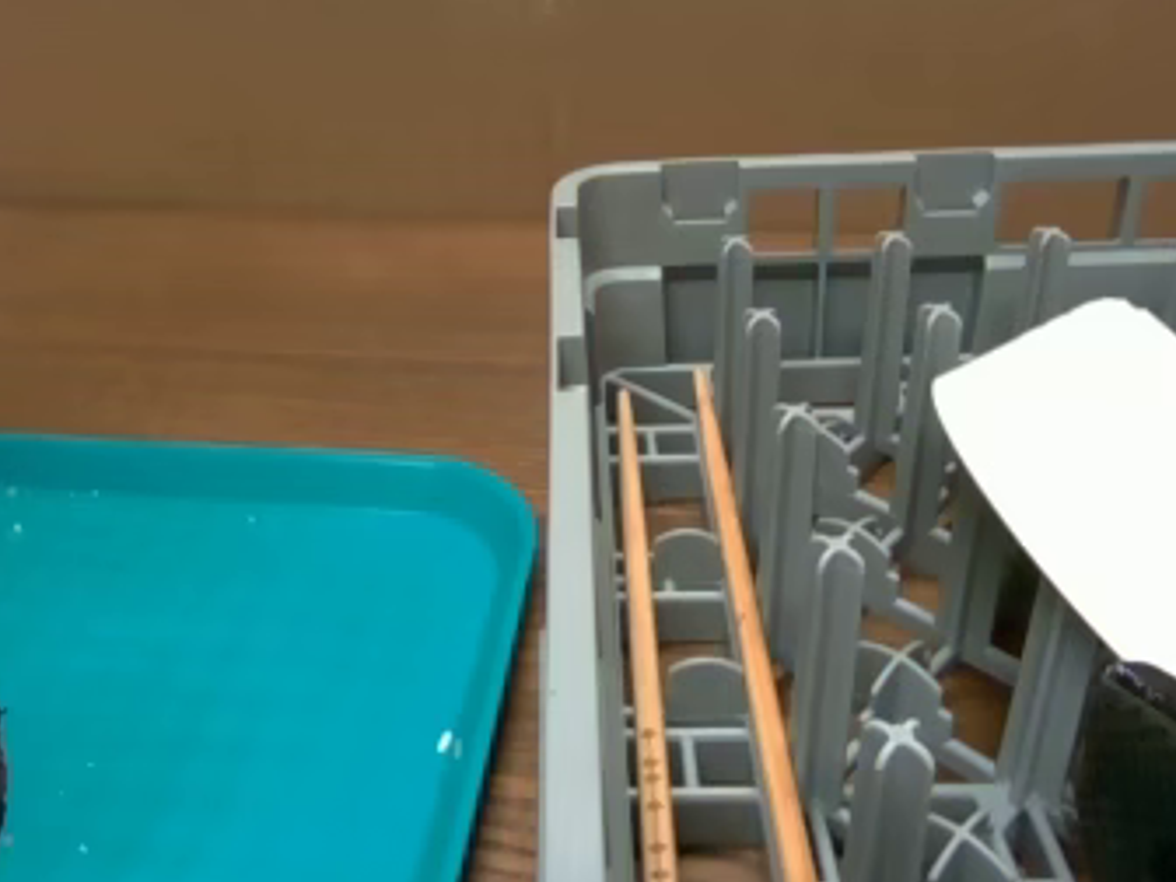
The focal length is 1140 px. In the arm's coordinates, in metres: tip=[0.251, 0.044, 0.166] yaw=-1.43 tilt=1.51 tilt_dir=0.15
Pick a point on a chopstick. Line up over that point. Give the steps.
Chopstick: at (792, 834)
Where the gripper would land: below the picture
Gap right in the picture ≈ 0.048 m
Gap up in the picture ≈ 0.093 m
Picture right, in the arm's axes = (cos(yaw), sin(yaw)) = (cos(-1.43), sin(-1.43)) = (0.140, -0.990)
Picture up, in the arm's axes = (-sin(yaw), cos(yaw)) = (0.990, 0.140)
Move = gap right × picture right + gap up × picture up = 0.048 × (0.140, -0.990) + 0.093 × (0.990, 0.140) = (0.099, -0.035) m
Target = tip + move = (0.251, 0.044) + (0.099, -0.035) = (0.350, 0.009) m
Length of the move = √(0.099² + (-0.035)²) = 0.105 m
Lined up to begin with (within 0.02 m)? 0.105 ≥ 0.02, so no
